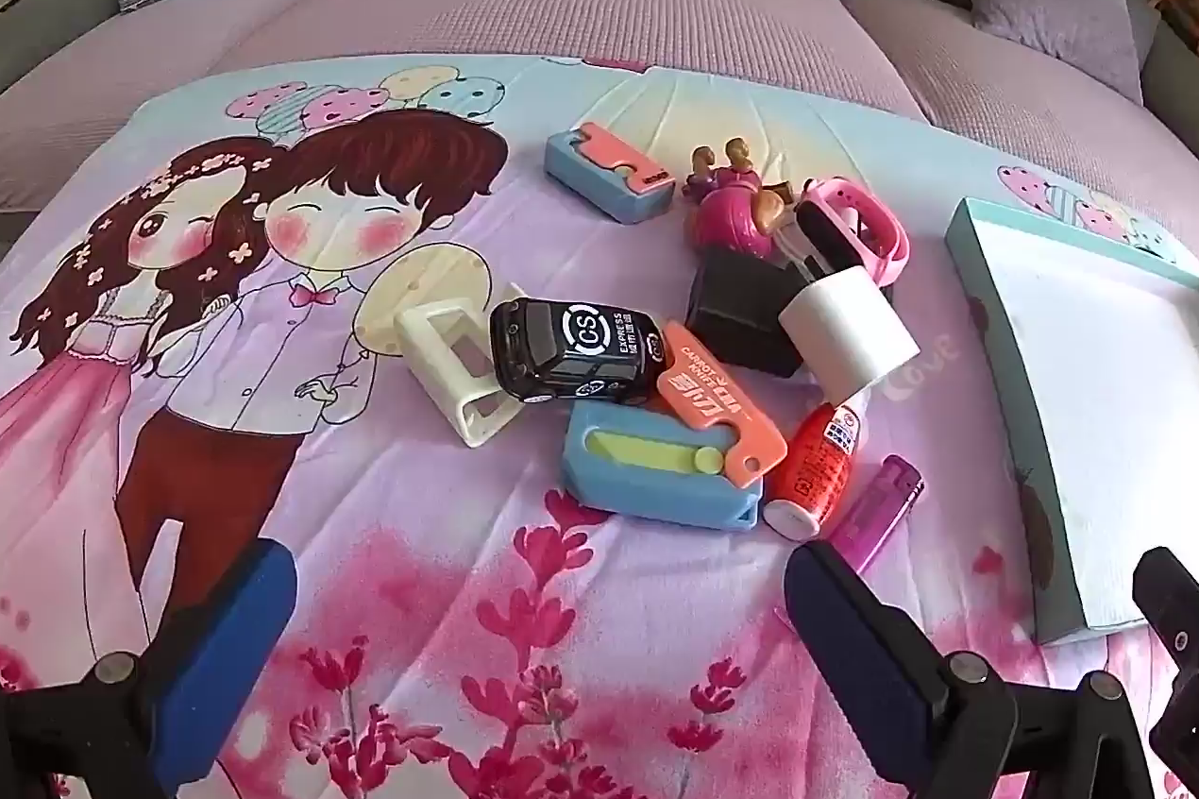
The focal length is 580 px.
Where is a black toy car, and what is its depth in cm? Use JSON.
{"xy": [551, 348], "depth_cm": 18.0}
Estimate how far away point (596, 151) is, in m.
0.28
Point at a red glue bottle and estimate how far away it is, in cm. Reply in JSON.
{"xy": [803, 489], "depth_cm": 17.9}
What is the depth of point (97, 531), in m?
0.19
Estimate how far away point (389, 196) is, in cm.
29.3
